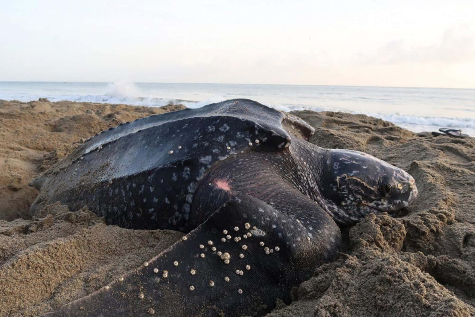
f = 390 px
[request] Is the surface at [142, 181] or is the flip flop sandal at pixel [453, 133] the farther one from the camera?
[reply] The flip flop sandal at pixel [453, 133]
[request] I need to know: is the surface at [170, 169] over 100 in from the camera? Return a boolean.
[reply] False
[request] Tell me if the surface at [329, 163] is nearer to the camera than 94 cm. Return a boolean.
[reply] False
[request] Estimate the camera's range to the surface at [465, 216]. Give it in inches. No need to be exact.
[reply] 52 in
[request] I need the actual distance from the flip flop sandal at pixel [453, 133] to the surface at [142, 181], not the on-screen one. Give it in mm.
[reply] 2545 mm
